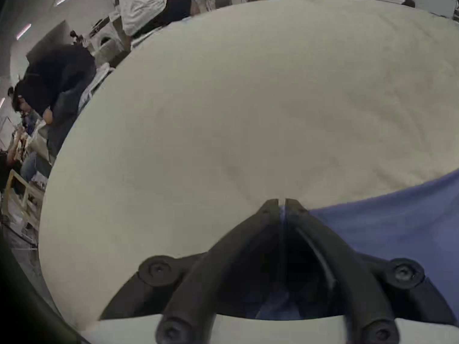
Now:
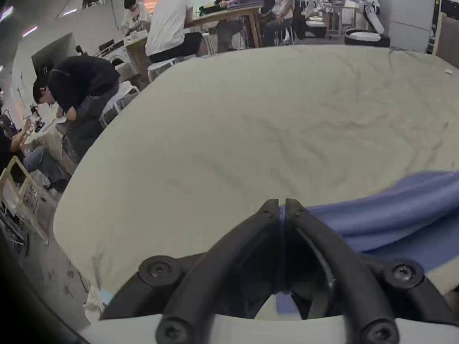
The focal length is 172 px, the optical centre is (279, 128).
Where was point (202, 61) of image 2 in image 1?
[179, 26]
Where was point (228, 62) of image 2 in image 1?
[209, 22]
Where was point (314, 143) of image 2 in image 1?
hidden
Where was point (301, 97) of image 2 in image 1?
[318, 86]
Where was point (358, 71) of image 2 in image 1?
[409, 38]
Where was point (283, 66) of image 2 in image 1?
[286, 23]
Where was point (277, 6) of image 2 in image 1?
out of view
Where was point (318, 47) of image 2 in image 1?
out of view
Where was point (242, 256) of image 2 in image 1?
on the gripper
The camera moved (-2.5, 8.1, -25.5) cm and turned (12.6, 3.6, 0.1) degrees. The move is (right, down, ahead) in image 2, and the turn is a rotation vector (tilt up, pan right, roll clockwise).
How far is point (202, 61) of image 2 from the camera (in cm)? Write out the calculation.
Same point in image 1: (179, 26)
Lens distortion: too large to triangulate
Depth ≈ 90.3 cm
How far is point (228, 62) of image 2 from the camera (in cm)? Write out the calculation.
Same point in image 1: (209, 22)
Lens distortion: too large to triangulate
Depth ≈ 81.6 cm
